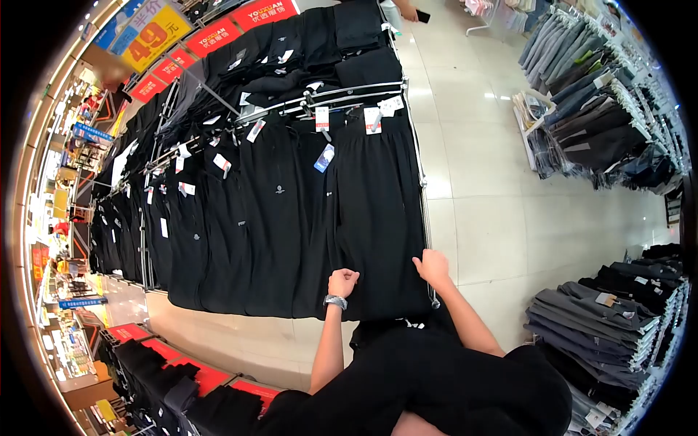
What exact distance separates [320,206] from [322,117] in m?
0.319

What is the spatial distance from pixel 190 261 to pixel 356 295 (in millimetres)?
777

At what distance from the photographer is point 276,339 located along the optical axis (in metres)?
1.605

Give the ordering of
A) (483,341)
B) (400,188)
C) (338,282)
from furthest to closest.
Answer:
(400,188), (338,282), (483,341)

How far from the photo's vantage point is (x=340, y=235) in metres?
0.714

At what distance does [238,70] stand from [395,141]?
2.606 feet

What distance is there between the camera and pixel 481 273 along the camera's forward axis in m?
1.415

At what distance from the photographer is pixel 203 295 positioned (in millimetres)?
742

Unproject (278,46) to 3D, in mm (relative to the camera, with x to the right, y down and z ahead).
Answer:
(-407, -936, 827)

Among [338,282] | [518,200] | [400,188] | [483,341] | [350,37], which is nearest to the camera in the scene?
[483,341]

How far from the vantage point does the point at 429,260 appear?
0.565 meters

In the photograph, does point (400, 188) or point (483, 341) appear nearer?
point (483, 341)

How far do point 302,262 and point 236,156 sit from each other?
0.510 meters

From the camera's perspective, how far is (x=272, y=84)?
70.9cm

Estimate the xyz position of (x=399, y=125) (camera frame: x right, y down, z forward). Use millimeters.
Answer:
(136, -320, 652)

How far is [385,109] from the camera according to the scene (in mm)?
641

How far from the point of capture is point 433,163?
151.5 centimetres

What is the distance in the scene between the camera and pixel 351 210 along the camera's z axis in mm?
681

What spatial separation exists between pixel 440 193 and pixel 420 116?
26.06 inches

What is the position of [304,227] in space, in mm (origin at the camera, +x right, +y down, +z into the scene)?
(-183, 5, 772)

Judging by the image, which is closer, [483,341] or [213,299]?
[483,341]

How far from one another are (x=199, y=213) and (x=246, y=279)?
391 mm

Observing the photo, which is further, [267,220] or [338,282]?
[267,220]
